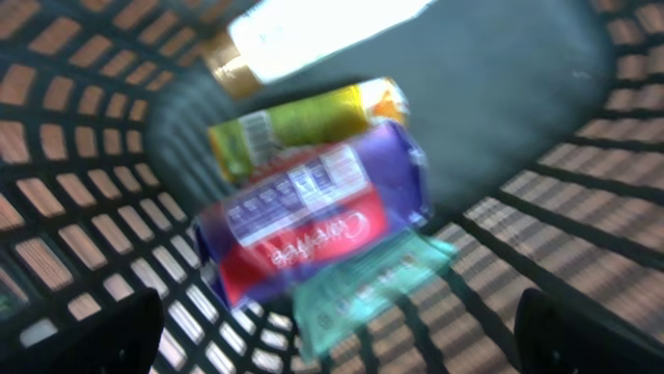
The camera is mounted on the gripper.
<question>Distance of point (520, 260) from the lens (millimeters)?</question>
<answer>~198 mm.</answer>
<question>Distance of point (536, 241) from the lens (millimeters)?</question>
<answer>~202 mm.</answer>
<question>Distance of point (268, 358) from the lens (millimeters)?</question>
<answer>~241 mm.</answer>
<question>Distance of point (413, 240) from the lens (millimeters)?</question>
<answer>~242 mm.</answer>
<question>Distance of point (170, 197) from the lens (millimeters)?</question>
<answer>~275 mm.</answer>
<question>Distance of point (421, 246) from the lens (millimeters)?</question>
<answer>~238 mm.</answer>
<question>What's the range from the camera to point (295, 27) (millimeters)?</question>
<answer>~235 mm.</answer>
